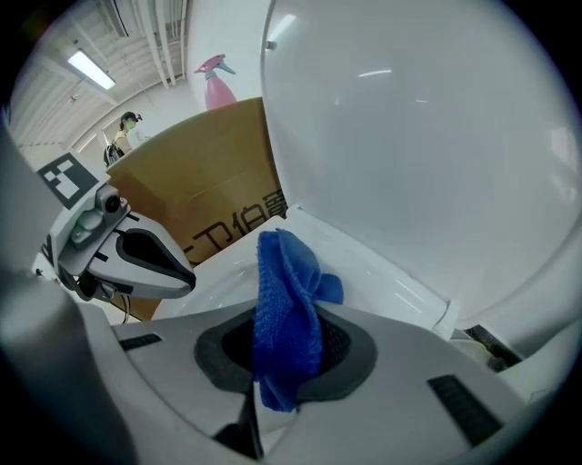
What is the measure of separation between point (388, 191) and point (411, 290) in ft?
0.375

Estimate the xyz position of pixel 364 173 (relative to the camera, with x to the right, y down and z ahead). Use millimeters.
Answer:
(77, -61, 127)

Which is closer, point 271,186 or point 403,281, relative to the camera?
point 403,281

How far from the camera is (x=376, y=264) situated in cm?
15.6

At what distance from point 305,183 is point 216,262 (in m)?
0.232

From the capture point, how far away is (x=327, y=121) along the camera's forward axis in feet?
0.415

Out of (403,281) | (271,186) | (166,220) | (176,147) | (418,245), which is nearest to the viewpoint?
(418,245)

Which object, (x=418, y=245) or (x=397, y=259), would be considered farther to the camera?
(x=397, y=259)

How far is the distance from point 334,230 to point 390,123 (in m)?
0.160

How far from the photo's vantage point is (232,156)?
229 millimetres

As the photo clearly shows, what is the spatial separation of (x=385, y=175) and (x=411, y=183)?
0.026 metres

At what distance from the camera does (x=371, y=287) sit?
0.480 feet

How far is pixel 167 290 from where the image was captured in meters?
0.099

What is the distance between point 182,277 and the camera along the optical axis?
0.381 ft

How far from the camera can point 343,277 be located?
169mm

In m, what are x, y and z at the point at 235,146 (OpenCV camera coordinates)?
(-0.102, -0.157, 0.222)

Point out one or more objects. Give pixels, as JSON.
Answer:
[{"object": "pink spray bottle", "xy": [215, 77]}, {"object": "cloth", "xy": [286, 318]}]

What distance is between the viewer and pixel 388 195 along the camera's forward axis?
0.115 metres
